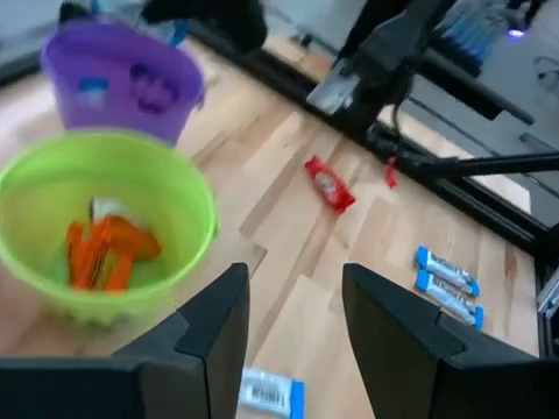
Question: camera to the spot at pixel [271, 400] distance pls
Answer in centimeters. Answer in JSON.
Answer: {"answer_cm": 32.4}

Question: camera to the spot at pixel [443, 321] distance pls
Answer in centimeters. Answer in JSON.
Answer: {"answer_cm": 7.1}

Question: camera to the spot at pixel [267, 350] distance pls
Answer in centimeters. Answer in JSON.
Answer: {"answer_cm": 35.9}

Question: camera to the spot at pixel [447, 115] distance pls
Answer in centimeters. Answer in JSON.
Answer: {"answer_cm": 300.6}

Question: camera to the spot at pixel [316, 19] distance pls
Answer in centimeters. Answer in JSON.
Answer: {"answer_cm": 305.7}

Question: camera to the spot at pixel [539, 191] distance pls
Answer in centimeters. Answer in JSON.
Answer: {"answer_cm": 268.5}

